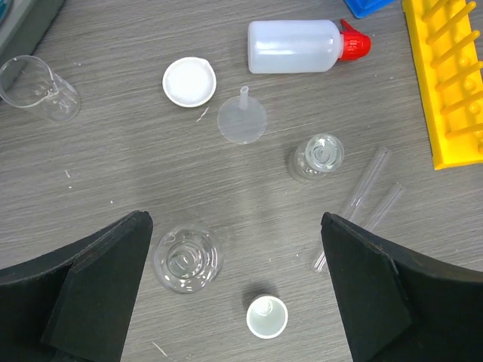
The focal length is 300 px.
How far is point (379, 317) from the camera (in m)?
0.089
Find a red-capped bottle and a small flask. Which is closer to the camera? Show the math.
Red-capped bottle: pixel (294, 47), depth ≈ 34.3 cm
Small flask: pixel (187, 258), depth ≈ 30.6 cm
Comparison: 30.6 < 34.3
Closer: small flask
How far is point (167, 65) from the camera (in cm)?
38.8
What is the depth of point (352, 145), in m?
0.383
